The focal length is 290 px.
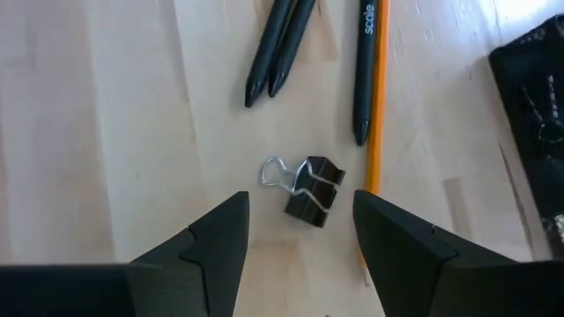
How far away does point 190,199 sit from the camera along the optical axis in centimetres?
14.4

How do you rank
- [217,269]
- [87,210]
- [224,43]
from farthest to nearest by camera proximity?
[224,43]
[87,210]
[217,269]

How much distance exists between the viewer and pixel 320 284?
147 mm

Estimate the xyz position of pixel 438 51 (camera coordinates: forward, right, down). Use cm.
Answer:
(17.5, 9.7, -6.6)

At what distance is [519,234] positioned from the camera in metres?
0.165

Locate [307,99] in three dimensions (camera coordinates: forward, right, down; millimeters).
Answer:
(160, 15, -33)

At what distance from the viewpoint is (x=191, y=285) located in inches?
2.09

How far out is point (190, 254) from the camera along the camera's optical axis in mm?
61

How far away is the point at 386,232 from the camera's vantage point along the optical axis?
81 millimetres

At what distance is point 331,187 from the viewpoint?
5.86 inches

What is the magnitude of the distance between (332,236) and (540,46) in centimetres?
15.7

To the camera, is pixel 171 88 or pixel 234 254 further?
pixel 171 88

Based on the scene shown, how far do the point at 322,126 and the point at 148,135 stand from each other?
91 millimetres

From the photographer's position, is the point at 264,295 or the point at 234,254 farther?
the point at 264,295

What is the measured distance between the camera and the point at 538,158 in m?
0.167

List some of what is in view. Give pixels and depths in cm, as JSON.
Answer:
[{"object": "small black binder clip", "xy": [310, 191], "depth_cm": 14.3}, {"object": "orange pencil", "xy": [378, 106], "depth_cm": 16.1}]

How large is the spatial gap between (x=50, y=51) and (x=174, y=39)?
6.2cm

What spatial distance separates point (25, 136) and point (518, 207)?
0.883ft
